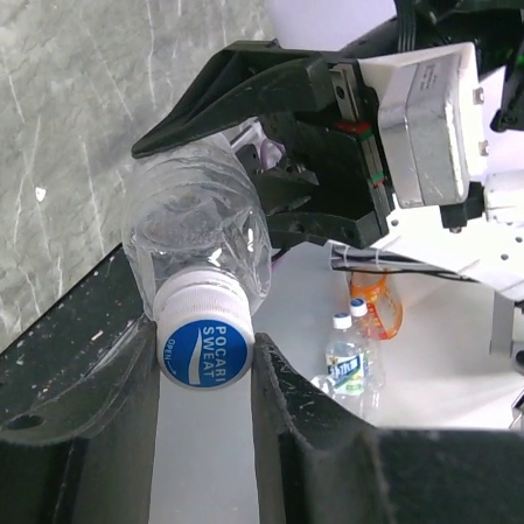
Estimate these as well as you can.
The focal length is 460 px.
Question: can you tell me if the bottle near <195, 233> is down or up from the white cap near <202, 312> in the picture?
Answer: Up

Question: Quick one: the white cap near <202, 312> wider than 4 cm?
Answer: No

